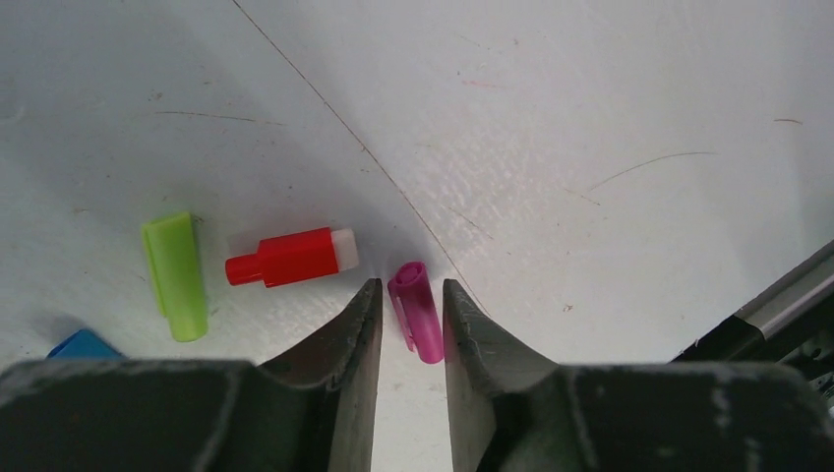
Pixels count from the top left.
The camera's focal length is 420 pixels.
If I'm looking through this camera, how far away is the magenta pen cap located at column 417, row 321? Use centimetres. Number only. 14.9
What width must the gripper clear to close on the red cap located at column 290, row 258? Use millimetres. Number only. 15
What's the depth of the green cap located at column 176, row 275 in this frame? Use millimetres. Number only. 127
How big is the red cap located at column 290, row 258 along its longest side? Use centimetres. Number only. 4.1
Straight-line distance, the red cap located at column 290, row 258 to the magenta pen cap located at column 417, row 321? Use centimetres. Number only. 4.9
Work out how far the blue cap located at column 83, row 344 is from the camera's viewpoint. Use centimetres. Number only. 13.2
